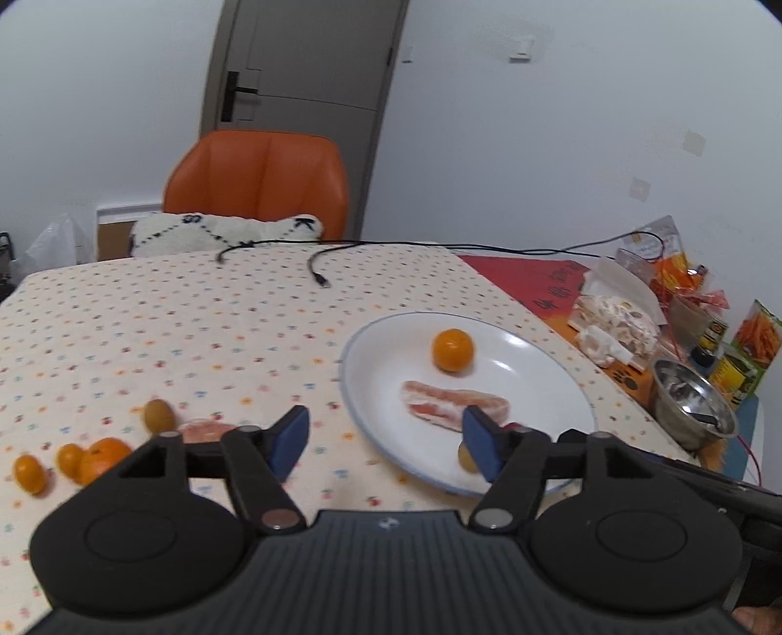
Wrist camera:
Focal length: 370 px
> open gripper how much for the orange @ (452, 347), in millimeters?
37 millimeters
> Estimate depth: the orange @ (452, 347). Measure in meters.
0.311 meters
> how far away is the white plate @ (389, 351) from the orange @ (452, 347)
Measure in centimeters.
5.4 centimeters
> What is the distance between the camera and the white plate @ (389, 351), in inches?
12.1 inches
